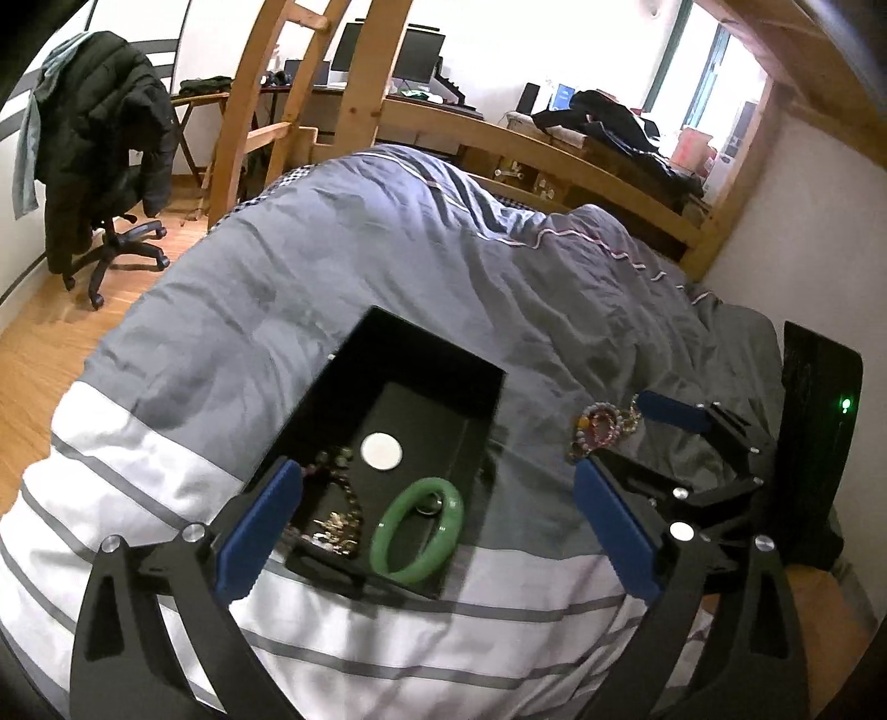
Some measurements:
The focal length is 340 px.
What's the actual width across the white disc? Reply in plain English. 3.3 centimeters
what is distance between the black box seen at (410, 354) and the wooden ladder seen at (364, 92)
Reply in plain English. Approximately 70.1 centimeters.
